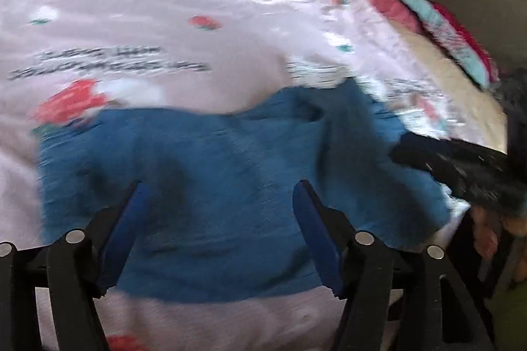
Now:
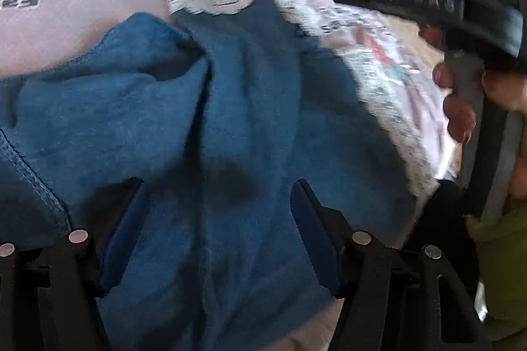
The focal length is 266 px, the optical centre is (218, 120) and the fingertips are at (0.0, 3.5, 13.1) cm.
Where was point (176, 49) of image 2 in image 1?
[308, 108]
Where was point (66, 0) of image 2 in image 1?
[227, 69]
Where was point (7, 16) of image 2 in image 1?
[189, 74]
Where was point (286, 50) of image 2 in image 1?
[364, 111]
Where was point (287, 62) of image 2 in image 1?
[364, 119]
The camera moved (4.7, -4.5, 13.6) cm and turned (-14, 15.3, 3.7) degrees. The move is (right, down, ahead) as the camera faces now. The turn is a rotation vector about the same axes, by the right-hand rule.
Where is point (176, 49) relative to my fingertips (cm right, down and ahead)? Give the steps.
Match in image 1: (308, 108)
Lens distortion: too large to triangulate
Depth ≈ 17.5 cm
Right of the camera = (x - centre x) · depth / focal length = (176 - 218) · 17.5 / 266 = -2.8 cm
Down from the camera = (y - centre y) · depth / focal length = (49 - 120) · 17.5 / 266 = -4.7 cm
From the fingertips = (right, down, depth) - fingertips = (-2.8, -4.7, 17.5) - (0.0, 3.5, 13.1) = (-2.8, -8.2, 4.4) cm
Would closing now pinch that exact spot? no
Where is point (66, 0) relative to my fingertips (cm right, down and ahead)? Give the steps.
Match in image 1: (227, 69)
Lens distortion: too large to triangulate
Depth ≈ 19.1 cm
Right of the camera ≈ -13.5 cm
Down from the camera ≈ -10.7 cm
From the fingertips = (right, down, depth) - fingertips = (-13.5, -10.7, 19.1) - (0.0, 3.5, 13.1) = (-13.5, -14.2, 6.0) cm
Would closing now pinch that exact spot? no
